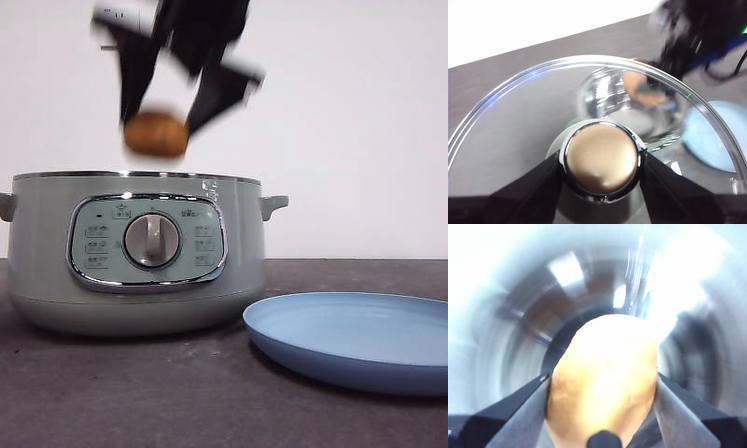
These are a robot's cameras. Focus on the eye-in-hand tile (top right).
Camera-to-point at 558,20 range? Answer: Roughly 81.2cm.
distance camera the point at 610,171 Answer: Roughly 10.1cm.
What's nearer the camera in this picture, the point at 476,54 or the lid at 518,126? Answer: The lid at 518,126.
